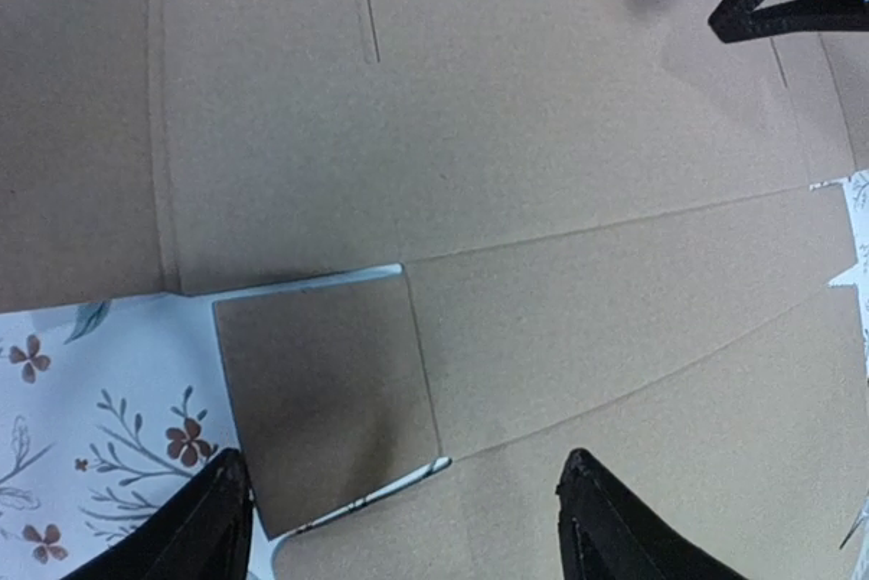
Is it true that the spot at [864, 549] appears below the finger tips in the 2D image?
yes

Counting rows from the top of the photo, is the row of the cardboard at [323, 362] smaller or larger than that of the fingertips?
smaller

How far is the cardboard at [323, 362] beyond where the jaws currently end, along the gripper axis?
around 3.6 cm

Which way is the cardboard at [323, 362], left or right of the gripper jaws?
left

